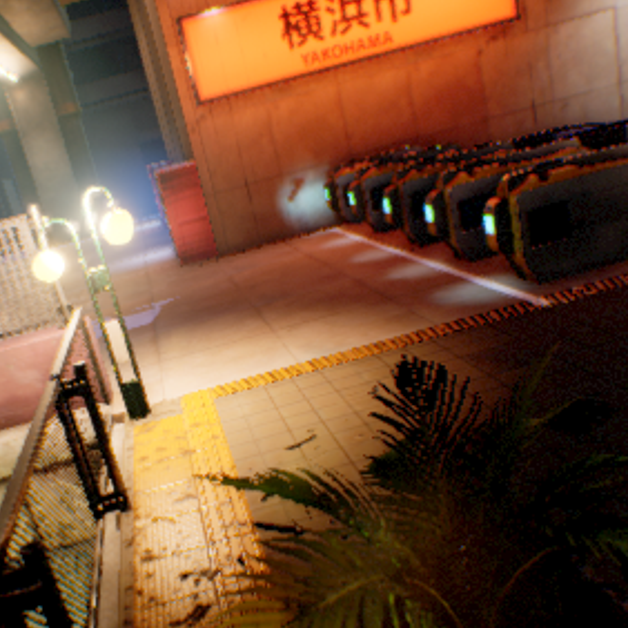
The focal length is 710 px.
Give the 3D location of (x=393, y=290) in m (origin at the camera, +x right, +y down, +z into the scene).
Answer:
(0.95, -0.26, 9.69)

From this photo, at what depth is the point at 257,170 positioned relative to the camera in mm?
15326

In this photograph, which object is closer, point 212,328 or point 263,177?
point 212,328

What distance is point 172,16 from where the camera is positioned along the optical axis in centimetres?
1430

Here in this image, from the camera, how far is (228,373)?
7.80 m

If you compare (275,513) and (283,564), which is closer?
(283,564)

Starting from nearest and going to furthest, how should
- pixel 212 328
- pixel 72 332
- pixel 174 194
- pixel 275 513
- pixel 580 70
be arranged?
pixel 275 513 < pixel 72 332 < pixel 212 328 < pixel 174 194 < pixel 580 70

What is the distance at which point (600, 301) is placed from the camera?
759 centimetres

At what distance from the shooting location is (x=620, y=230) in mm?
8696

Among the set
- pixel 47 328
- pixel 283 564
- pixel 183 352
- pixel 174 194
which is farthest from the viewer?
pixel 174 194

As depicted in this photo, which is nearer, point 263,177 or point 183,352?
point 183,352

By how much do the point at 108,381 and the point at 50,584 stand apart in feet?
17.8

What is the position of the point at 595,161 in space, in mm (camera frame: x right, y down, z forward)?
(3014, -1635, 8671)

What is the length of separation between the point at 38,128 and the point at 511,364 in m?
24.3

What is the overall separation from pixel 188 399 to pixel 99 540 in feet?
8.58

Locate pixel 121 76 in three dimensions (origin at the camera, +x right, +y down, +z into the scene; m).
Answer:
(-10.25, -12.21, 37.00)

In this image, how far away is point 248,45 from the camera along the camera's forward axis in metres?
14.6

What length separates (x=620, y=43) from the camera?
54.9 feet

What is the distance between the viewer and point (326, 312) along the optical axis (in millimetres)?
9329

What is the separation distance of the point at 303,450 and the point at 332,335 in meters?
2.90

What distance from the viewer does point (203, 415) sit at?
6675mm

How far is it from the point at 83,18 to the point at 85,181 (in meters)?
13.4

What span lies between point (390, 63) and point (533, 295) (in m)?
8.87
